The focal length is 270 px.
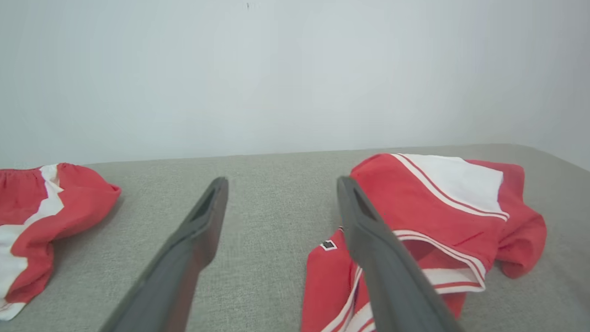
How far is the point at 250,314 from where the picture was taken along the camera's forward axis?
0.205 m

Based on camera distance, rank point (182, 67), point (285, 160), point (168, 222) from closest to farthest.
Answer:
point (168, 222) → point (285, 160) → point (182, 67)

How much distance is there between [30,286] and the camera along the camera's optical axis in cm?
20.0

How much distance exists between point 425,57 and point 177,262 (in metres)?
0.743

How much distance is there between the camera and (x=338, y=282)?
0.212 meters

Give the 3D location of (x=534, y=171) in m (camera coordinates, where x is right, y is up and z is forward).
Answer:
(0.424, -0.010, 0.478)

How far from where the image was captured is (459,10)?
635mm

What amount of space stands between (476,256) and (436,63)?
1.956ft

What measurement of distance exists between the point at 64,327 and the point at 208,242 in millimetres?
207

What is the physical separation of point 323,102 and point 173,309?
620 mm

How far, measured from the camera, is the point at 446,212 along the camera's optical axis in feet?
0.877

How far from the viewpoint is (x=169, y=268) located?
66 millimetres

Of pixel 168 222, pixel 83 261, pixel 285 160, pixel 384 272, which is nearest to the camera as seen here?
pixel 384 272

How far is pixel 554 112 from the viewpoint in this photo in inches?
32.29

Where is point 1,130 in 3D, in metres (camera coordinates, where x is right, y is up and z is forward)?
(-0.610, 0.076, 0.491)

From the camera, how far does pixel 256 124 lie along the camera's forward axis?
62.6cm

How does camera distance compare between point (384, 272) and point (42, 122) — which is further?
point (42, 122)

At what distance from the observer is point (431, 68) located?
674mm

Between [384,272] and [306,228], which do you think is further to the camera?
[306,228]

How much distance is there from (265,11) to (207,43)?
132 mm

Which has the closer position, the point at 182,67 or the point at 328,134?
the point at 182,67

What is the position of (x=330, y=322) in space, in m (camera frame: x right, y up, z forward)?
(0.025, -0.110, 0.182)

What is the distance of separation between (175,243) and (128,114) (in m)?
0.587
